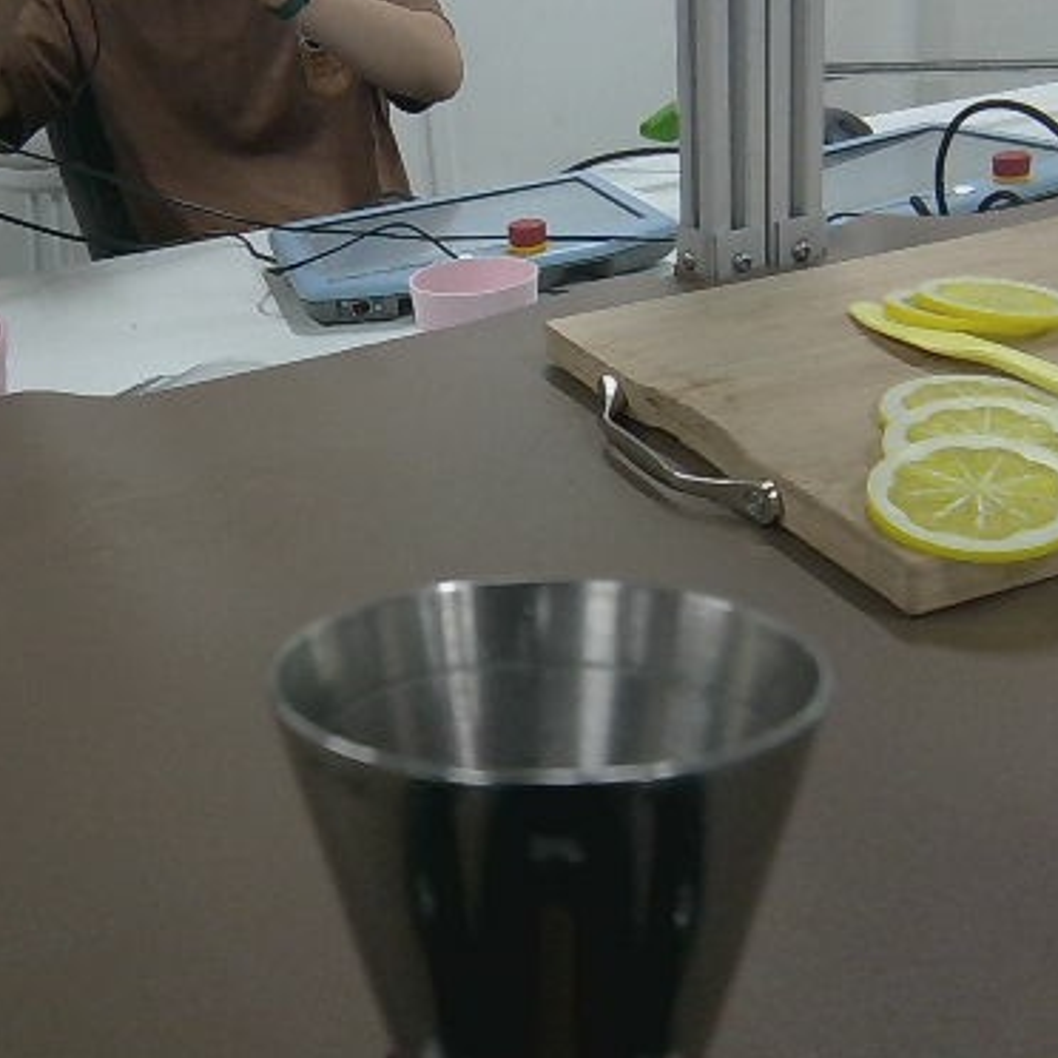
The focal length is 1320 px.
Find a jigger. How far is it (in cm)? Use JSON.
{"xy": [536, 797], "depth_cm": 13.7}
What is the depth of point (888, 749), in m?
0.302
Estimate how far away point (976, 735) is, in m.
0.303
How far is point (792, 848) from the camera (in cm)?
27.5
